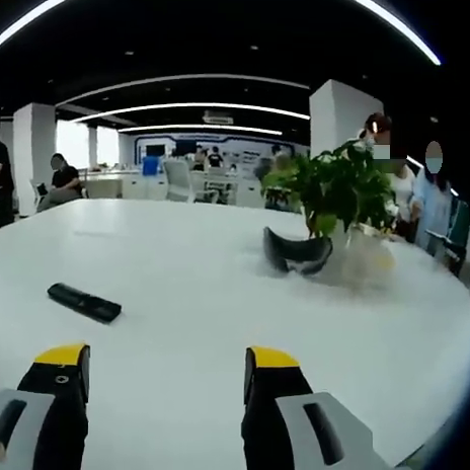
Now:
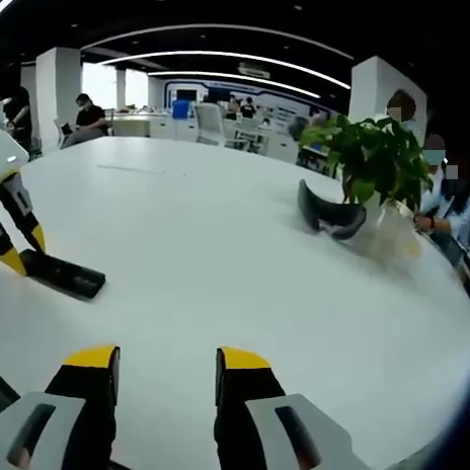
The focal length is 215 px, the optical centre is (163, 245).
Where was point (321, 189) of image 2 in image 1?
[286, 231]
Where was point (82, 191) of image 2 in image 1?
[61, 258]
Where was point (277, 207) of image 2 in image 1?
[245, 256]
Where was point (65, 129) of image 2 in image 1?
[41, 189]
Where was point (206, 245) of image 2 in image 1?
[178, 304]
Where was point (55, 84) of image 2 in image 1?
[31, 142]
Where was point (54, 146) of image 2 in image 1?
[30, 206]
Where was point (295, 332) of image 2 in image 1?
hidden
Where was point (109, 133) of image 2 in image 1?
[84, 194]
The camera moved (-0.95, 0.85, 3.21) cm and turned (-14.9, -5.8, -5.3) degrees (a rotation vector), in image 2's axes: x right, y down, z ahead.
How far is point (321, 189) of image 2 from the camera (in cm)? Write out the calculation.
Match in image 1: (286, 231)
Lens distortion: too large to triangulate
Estimated depth ≈ 61.2 cm
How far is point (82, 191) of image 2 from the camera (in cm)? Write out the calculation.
Match in image 1: (61, 258)
Lens distortion: too large to triangulate
Estimated depth ≈ 48.2 cm
